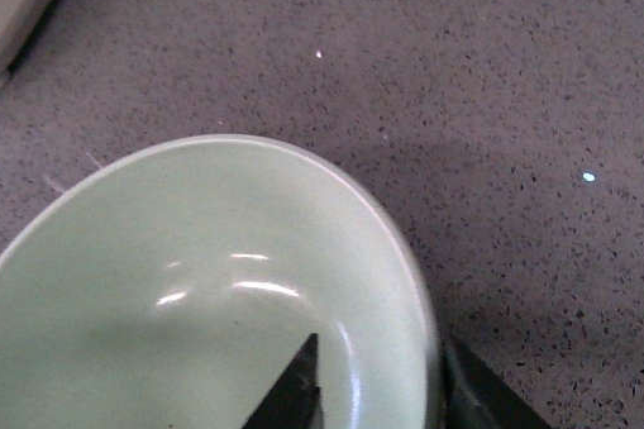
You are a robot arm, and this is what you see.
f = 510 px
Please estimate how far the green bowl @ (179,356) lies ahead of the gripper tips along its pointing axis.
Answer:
That'd be 0.049 m.
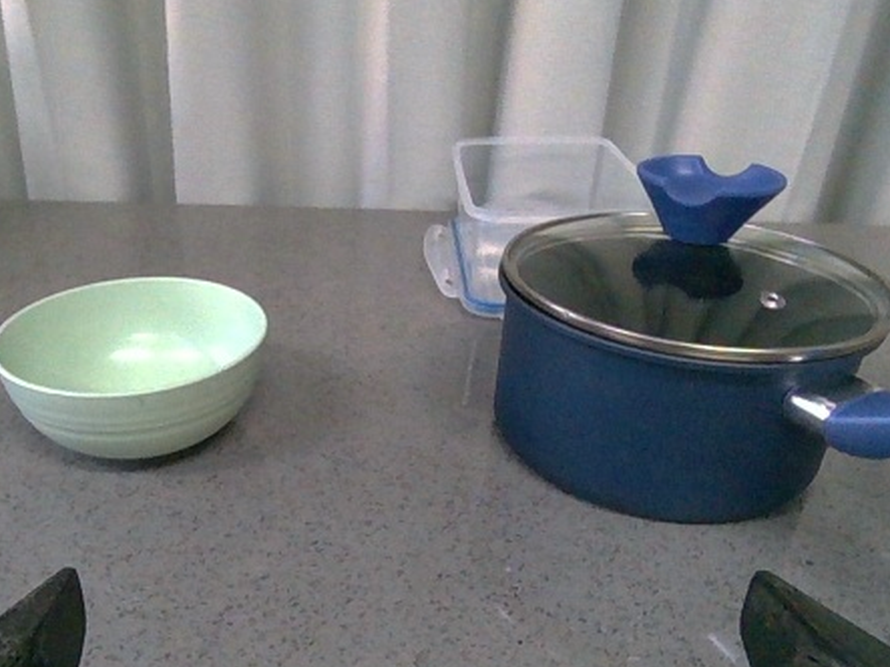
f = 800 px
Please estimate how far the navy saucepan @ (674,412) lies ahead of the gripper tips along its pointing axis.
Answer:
That'd be 0.204 m.
